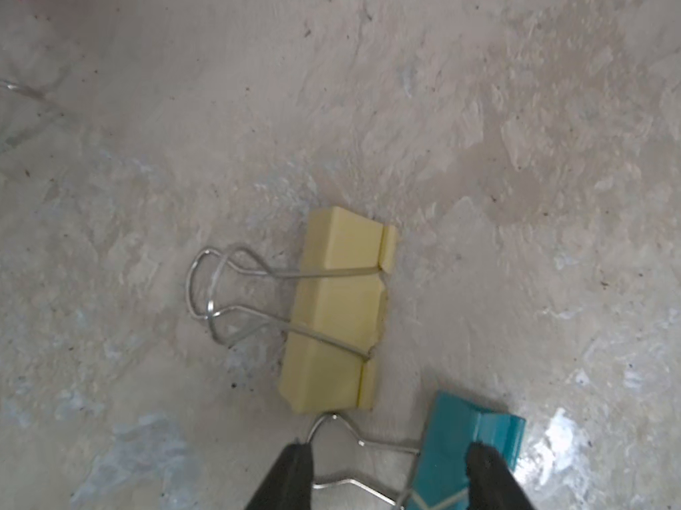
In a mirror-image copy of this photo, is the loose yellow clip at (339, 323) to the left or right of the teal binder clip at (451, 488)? right
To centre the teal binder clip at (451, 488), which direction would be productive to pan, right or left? right
